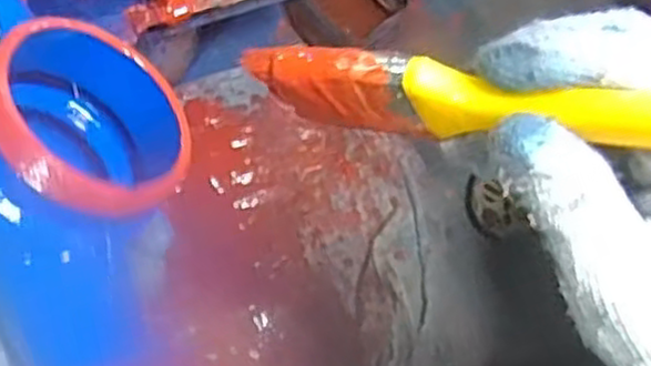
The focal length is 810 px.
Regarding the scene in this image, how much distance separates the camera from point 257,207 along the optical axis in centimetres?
75.8

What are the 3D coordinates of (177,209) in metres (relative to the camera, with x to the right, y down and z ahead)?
(-0.137, 0.024, 0.748)

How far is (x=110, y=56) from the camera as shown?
0.324 m

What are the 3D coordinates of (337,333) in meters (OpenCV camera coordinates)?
(0.009, 0.131, 0.728)

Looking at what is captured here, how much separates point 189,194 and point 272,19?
0.202 meters

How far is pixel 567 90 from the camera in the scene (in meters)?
0.232

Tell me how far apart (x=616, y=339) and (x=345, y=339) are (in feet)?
1.592

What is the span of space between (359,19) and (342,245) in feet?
0.751

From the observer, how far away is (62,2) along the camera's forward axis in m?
0.521

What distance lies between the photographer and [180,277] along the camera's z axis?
74.1 centimetres

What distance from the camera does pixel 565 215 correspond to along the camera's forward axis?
0.245m

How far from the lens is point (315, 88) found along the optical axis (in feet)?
0.904

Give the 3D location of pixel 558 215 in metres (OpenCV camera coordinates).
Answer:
(0.068, 0.009, 0.245)

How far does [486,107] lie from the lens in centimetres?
24.7

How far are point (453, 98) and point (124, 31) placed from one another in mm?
366

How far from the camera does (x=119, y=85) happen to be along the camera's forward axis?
1.093 feet
